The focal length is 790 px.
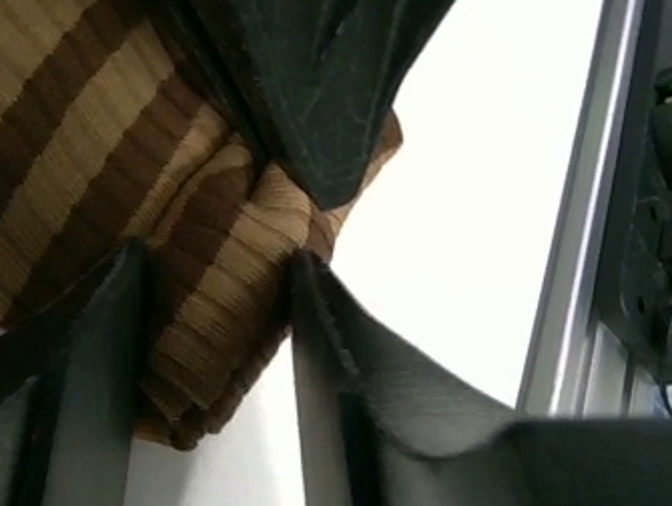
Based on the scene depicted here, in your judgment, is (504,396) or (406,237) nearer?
(406,237)

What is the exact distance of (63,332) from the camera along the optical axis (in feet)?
0.319

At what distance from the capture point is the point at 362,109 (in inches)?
5.67

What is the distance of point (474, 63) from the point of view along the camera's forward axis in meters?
0.258

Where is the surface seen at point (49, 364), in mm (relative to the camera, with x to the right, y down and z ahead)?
(-32, 13, 87)

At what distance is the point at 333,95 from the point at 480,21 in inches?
5.79

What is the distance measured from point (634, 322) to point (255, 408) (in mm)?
165

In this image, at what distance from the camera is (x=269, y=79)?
121 millimetres

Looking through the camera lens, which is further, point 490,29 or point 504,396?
point 490,29

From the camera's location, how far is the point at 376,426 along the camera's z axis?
2.77 inches

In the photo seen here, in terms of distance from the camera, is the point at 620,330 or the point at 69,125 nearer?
the point at 69,125

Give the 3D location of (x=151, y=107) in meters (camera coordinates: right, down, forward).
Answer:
(-0.037, -0.029, 0.153)

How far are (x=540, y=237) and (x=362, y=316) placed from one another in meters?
0.177

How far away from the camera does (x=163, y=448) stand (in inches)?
6.24

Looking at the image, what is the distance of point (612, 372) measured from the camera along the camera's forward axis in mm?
292

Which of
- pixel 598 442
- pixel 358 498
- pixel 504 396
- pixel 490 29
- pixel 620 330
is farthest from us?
pixel 620 330

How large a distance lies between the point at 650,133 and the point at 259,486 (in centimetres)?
22.3

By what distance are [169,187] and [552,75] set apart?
0.618 feet

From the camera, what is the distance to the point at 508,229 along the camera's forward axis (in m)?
0.260

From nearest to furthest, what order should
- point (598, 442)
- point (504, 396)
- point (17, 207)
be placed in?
point (598, 442)
point (17, 207)
point (504, 396)

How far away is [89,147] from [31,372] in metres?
0.069

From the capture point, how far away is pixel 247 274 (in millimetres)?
143

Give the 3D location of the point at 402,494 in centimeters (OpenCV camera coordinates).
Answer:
(0.4, 1.4, 4.9)
